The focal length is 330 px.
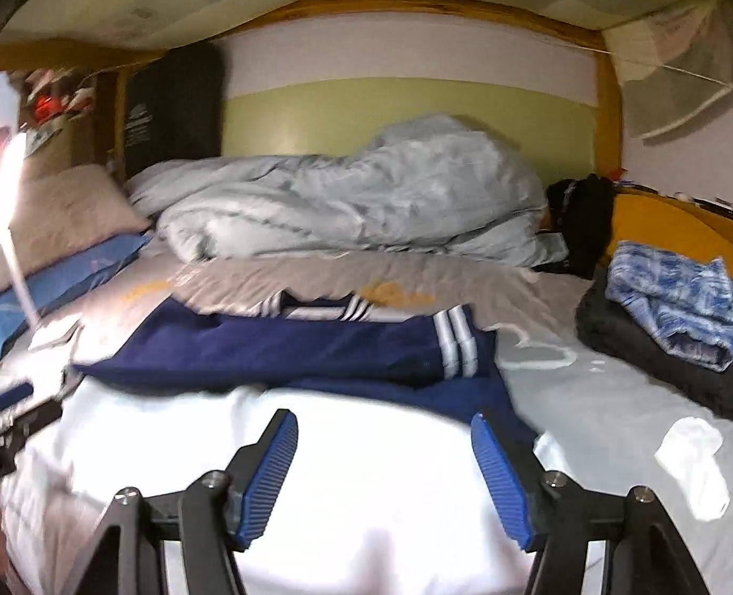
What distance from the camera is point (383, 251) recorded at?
786 millimetres

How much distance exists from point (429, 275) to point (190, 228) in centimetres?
64.5

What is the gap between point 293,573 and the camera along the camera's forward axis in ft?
0.466

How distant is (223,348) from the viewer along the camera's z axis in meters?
0.395

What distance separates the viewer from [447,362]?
0.305m

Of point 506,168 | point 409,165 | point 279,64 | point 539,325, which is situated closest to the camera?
point 539,325

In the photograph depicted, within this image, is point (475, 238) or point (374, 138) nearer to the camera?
point (475, 238)

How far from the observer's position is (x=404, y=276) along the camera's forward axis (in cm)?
65.0

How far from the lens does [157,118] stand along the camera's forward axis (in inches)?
37.99

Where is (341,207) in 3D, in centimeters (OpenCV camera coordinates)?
(-6.1, -21.9, 77.3)

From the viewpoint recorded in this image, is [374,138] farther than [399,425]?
Yes

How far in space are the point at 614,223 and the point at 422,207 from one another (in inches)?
21.98

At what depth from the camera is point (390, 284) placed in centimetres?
62.0

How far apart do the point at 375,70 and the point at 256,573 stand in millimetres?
1269

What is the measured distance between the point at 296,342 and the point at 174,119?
1.169 metres

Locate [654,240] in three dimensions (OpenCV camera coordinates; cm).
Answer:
(69.3, -16.3, 55.2)

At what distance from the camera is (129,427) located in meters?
0.258

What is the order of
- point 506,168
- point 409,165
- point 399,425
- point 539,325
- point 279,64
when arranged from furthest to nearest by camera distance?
point 279,64
point 409,165
point 506,168
point 539,325
point 399,425

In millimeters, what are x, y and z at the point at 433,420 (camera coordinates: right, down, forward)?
(49, 91, 226)

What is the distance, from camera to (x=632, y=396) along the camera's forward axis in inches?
10.36

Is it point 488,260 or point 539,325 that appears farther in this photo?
point 488,260

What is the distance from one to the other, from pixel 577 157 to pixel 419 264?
86.9cm

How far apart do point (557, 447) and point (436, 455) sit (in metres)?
0.090
